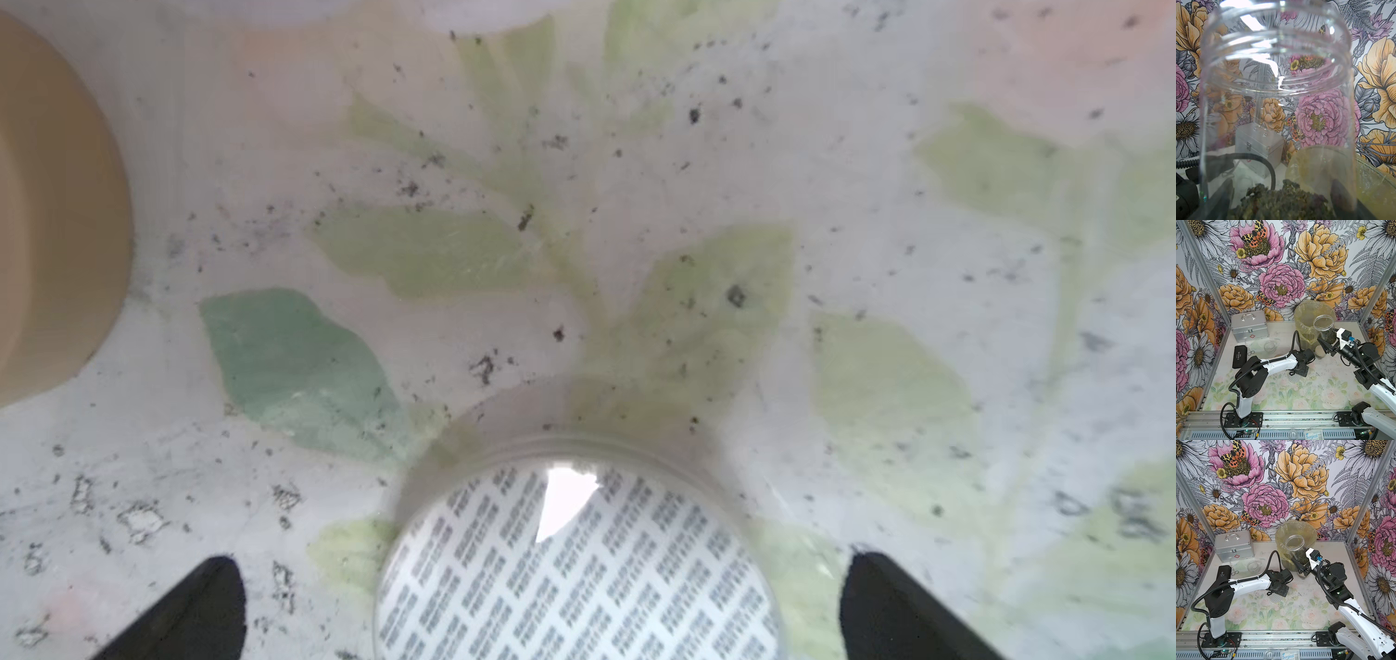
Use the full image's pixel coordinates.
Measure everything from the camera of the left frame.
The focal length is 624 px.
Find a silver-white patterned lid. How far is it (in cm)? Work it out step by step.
Position in the image: (577, 630)
Edges: (375, 638), (780, 638)
Size in pixels = 780 - 375 = 405 px
Physical size ~ 8.2 cm
Depth = focal length * physical size / size in pixels = 624 * 8.2 / 405 = 12.6 cm
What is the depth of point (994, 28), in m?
0.104
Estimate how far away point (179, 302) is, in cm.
13.3
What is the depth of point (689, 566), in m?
0.121
